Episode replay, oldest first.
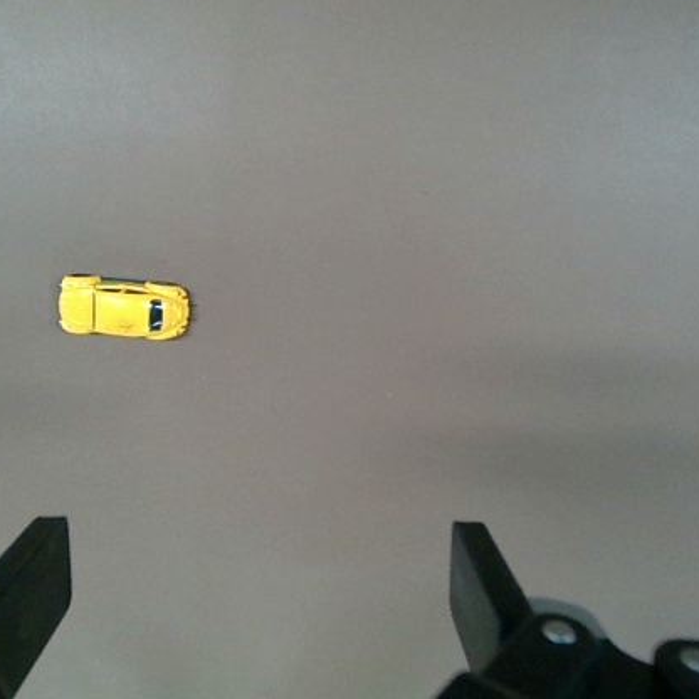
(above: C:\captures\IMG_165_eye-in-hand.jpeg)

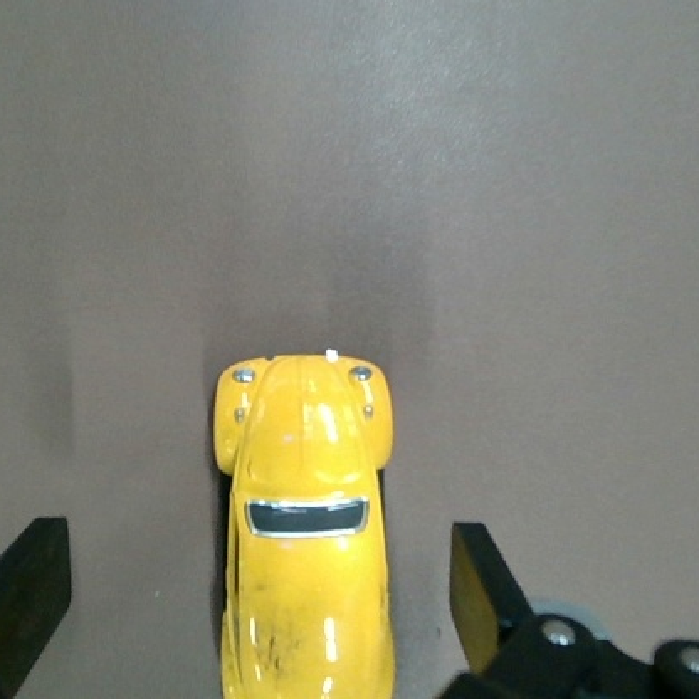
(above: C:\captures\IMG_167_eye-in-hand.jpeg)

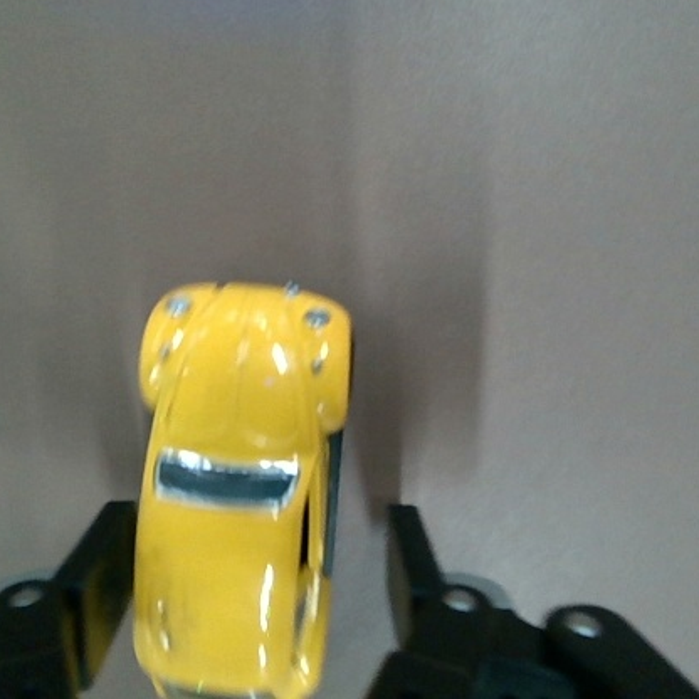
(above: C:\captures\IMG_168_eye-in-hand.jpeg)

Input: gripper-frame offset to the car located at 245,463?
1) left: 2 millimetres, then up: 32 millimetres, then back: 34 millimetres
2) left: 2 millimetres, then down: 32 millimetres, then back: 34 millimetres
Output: 1)
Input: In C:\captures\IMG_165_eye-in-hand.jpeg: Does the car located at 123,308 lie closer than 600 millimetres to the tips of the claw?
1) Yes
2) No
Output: 1)
